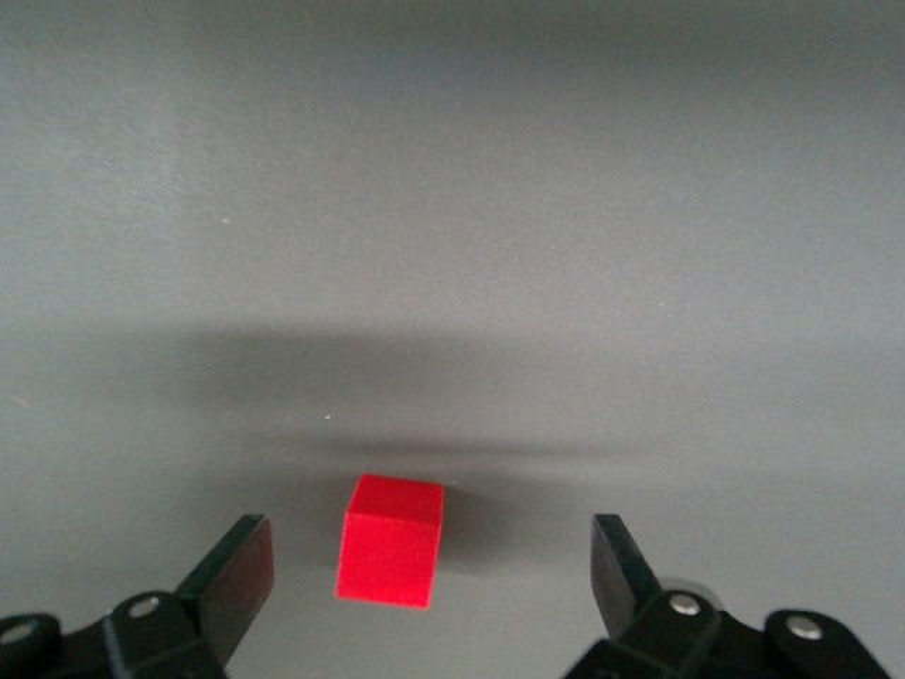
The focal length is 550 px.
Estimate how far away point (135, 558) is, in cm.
23.9
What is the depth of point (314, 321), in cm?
22.3
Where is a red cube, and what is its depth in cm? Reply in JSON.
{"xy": [393, 515], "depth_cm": 20.1}
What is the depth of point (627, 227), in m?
0.22
